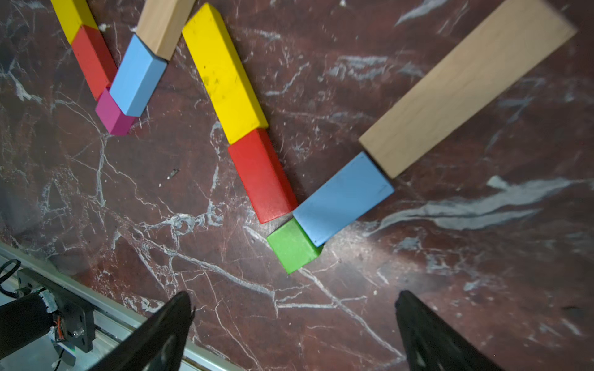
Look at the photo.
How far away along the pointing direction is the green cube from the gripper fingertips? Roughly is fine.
5 cm.
